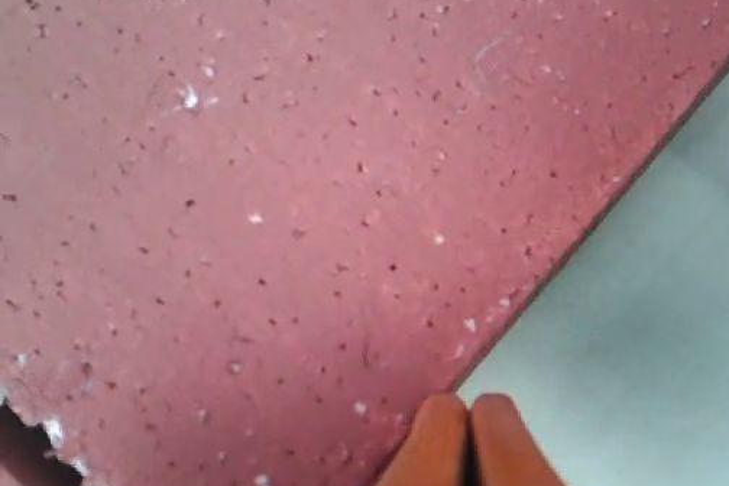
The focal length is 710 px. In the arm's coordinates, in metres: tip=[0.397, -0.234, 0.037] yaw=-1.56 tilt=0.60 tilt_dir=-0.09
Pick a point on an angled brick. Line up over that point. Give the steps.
Angled brick: at (290, 207)
Where the gripper would land: (469, 451)
Error right in the image ≈ -0.033 m
Error up in the image ≈ 0.043 m
Image right, in the arm's axes = (cos(yaw), sin(yaw)) = (cos(-1.56), sin(-1.56)) = (0.011, -1.000)
Image up, in the arm's axes = (-sin(yaw), cos(yaw)) = (1.000, 0.011)
Move = error right × image right + error up × image up = -0.033 × (0.011, -1.000) + 0.043 × (1.000, 0.011) = (0.043, 0.033) m
Target = tip + move = (0.397, -0.234) + (0.043, 0.033) = (0.440, -0.201) m
Length of the move = √(0.043² + 0.033²) = 0.054 m
Lined up before moving (within 0.02 m)? 0.054 ≥ 0.02, so no
